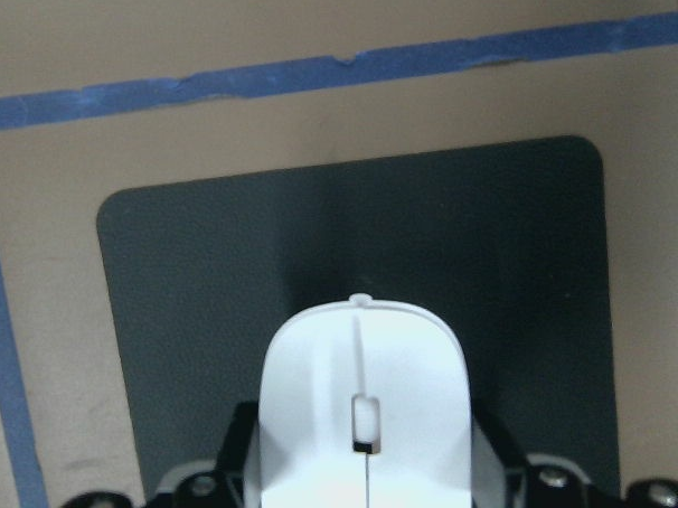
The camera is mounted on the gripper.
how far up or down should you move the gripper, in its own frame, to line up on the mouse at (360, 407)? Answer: That's 0.7 in up, gripper frame.
